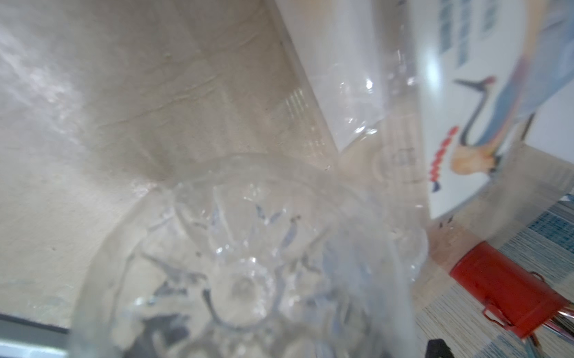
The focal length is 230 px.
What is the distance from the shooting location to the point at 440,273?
0.477 metres

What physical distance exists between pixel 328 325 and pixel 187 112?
3.74 inches

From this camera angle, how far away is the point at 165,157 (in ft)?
0.321

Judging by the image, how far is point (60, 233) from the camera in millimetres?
92

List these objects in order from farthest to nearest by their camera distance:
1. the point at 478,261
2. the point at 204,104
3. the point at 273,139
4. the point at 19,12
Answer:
1. the point at 478,261
2. the point at 273,139
3. the point at 204,104
4. the point at 19,12

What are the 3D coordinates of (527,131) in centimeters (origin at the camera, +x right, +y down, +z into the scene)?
(25.8, -5.0, 28.3)

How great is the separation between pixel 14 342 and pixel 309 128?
0.638 feet

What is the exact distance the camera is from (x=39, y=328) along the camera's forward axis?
0.380 feet

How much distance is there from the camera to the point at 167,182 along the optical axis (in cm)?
10.4

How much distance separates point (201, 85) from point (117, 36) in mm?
31

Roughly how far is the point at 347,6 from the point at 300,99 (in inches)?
1.67

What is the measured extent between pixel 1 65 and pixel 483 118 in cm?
14.5

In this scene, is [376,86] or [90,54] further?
[376,86]

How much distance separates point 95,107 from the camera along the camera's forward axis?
0.075 metres

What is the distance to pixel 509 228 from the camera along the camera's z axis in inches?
21.45

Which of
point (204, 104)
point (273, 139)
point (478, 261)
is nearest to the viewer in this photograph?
point (204, 104)

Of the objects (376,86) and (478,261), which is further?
(478,261)

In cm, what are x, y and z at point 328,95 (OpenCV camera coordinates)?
(2.1, -4.2, 12.5)

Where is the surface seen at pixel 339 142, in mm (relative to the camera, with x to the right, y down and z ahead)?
(31, -22, 148)

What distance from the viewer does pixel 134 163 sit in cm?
9.2

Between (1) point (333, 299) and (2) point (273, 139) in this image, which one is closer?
(1) point (333, 299)

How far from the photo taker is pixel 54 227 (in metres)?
0.089

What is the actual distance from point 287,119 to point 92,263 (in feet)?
0.392
